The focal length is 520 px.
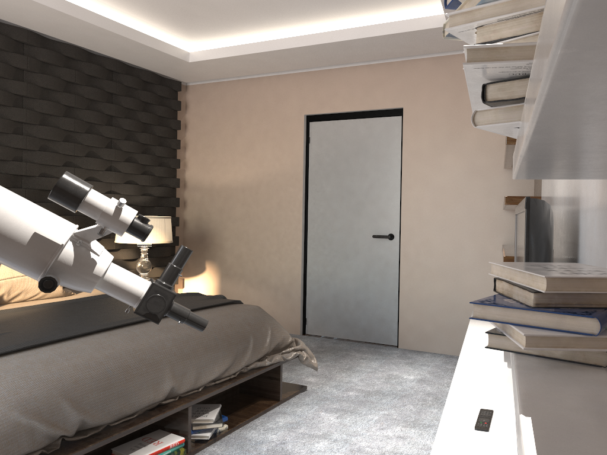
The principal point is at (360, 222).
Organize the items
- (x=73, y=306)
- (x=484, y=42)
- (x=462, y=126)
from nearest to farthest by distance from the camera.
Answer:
1. (x=484, y=42)
2. (x=73, y=306)
3. (x=462, y=126)

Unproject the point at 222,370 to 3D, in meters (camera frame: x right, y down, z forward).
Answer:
(-0.71, 0.76, 2.66)

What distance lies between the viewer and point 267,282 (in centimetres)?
512

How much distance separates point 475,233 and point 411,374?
49.4 inches

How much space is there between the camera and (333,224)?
4.87m

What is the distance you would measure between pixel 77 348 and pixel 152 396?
0.37 m

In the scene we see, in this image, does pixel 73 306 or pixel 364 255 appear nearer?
pixel 73 306

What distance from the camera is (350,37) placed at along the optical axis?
13.2 ft

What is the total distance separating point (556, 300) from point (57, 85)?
450 cm

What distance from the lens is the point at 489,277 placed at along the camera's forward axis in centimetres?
420

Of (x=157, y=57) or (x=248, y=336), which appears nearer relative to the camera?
(x=248, y=336)

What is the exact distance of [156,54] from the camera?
4.49m

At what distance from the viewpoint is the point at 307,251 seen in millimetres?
4989

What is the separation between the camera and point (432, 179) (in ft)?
14.5

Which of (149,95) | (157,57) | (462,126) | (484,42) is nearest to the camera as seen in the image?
(484,42)

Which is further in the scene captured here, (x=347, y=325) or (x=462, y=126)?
(x=347, y=325)

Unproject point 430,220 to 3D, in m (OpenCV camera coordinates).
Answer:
(0.59, -0.01, 4.41)

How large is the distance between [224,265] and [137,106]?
1.73 m

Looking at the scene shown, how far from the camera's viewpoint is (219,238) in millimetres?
5370

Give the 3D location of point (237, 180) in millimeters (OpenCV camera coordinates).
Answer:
(-1249, -424, 5276)

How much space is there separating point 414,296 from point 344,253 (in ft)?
2.57

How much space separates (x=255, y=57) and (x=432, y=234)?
2163 mm

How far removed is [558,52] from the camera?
26 centimetres
